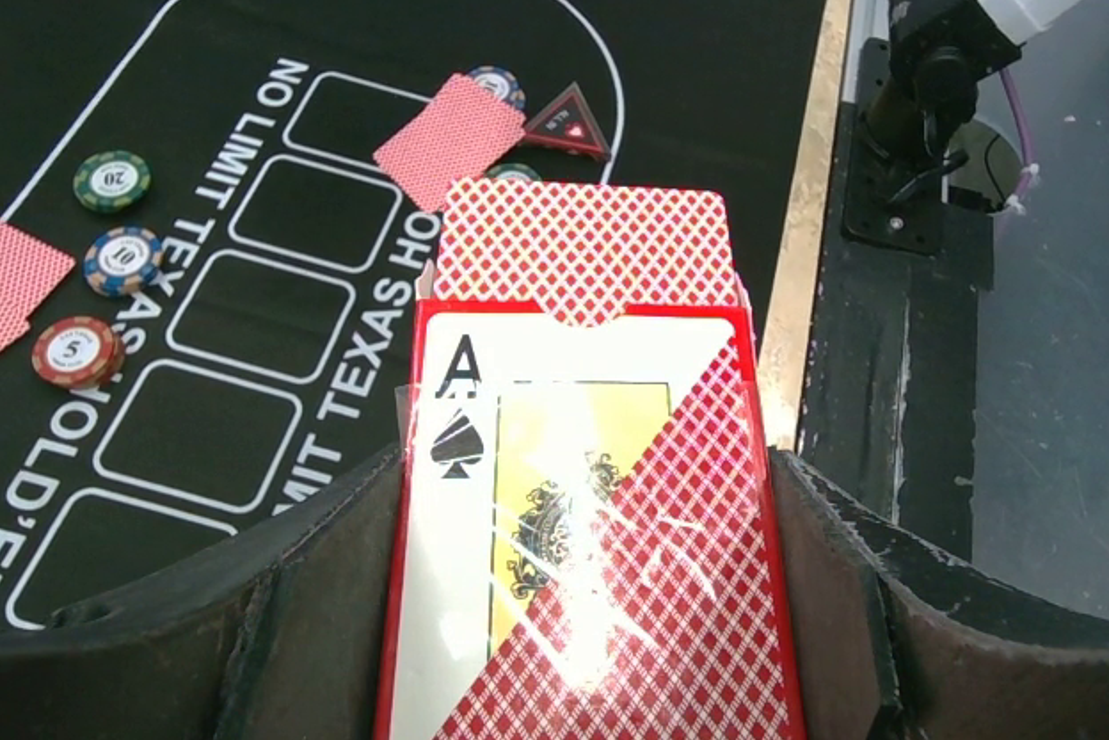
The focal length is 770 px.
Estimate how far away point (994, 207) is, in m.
0.563
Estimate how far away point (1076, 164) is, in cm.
59.9
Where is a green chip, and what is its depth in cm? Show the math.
Position in the image: (111, 180)
Endpoints: (73, 182), (150, 182)
Apparent size = 150 - 73 = 77 px
Actual size ≈ 4.5 cm
Distance = focal length × actual size / apparent size = 770 × 4.5 / 77 = 45.0 cm
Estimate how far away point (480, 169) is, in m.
0.521
